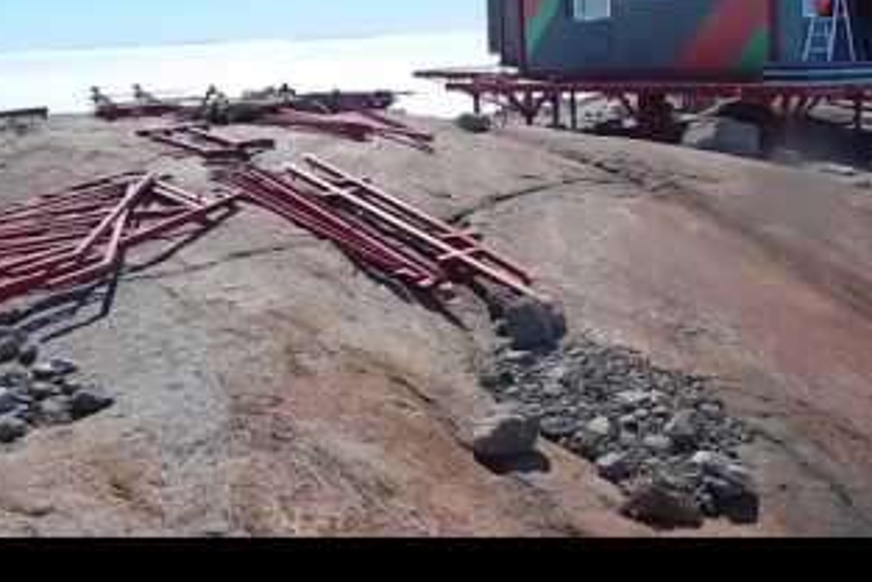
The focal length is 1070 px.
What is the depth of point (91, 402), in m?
5.188
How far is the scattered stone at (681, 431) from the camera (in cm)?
577.0
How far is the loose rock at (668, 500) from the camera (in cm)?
499.6
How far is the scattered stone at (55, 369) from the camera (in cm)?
557.8
